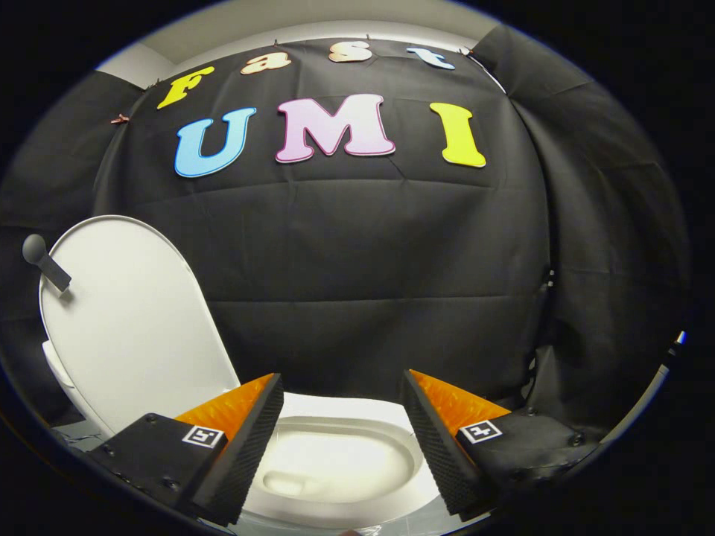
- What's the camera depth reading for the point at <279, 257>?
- about 65.4 centimeters
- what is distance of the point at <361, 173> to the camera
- about 66.0 centimeters
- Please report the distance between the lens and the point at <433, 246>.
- about 67.4 centimeters
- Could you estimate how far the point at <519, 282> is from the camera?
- about 69.1 centimeters
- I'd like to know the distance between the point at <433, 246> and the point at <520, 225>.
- about 35.6 centimeters
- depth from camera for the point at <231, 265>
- about 64.5 centimeters
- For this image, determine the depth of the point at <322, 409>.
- about 36.7 centimeters
